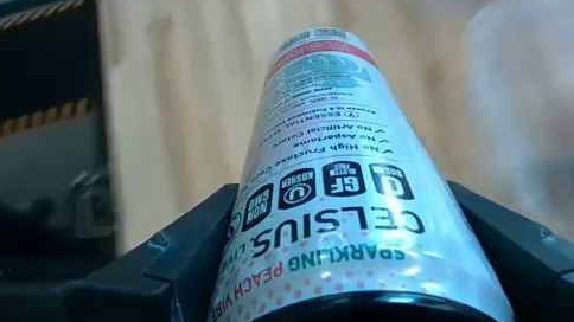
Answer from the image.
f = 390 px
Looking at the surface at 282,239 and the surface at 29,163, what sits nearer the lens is the surface at 282,239.
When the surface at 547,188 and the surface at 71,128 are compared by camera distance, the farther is the surface at 71,128.
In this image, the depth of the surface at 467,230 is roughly 8 cm.
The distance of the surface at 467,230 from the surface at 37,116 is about 185 cm.
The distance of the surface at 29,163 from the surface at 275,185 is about 179 cm.
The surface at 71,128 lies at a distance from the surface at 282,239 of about 170 cm.
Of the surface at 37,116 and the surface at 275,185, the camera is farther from the surface at 37,116.
